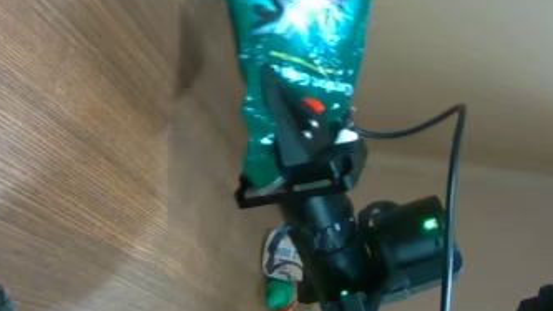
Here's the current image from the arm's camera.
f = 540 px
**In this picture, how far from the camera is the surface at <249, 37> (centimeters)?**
It's about 40.5 centimeters away.

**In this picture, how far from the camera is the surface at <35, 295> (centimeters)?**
It's about 35.0 centimeters away.

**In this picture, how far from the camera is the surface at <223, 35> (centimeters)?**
It's about 53.7 centimeters away.

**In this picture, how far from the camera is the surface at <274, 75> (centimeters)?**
It's about 40.5 centimeters away.

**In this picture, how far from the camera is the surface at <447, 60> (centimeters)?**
It's about 73.9 centimeters away.

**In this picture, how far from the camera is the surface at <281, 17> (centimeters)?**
It's about 40.3 centimeters away.

